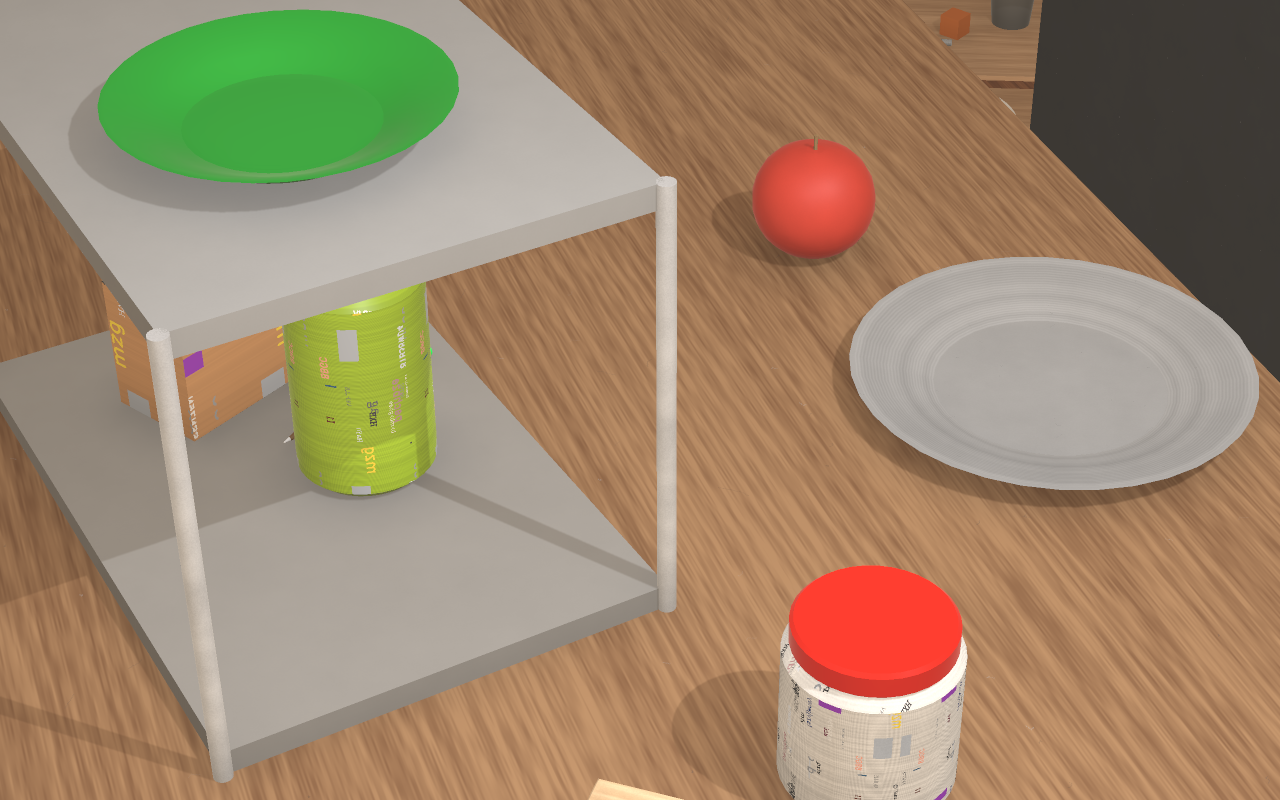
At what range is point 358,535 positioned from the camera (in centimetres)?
133.6

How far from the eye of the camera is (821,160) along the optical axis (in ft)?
5.08

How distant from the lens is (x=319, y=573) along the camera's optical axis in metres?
1.31

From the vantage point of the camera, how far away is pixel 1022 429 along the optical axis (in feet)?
4.68

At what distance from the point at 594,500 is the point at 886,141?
45.2 centimetres

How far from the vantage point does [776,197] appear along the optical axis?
60.95 inches

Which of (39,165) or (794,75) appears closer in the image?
(39,165)

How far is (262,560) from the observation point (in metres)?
1.32

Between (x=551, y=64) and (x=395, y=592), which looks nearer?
(x=395, y=592)

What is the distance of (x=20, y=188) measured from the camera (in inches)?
65.66

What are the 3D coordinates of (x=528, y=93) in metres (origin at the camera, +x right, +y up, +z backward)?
(-0.056, 0.154, -1.225)

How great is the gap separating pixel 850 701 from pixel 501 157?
30.8 cm

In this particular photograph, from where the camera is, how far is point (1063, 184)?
5.453 feet

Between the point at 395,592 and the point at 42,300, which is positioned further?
the point at 42,300

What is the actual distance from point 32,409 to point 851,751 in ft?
1.86

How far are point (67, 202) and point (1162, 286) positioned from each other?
27.88 inches

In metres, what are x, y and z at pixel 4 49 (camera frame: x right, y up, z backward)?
(-0.331, 0.182, -1.267)

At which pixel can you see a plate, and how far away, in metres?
(1054, 373), 1.474 metres
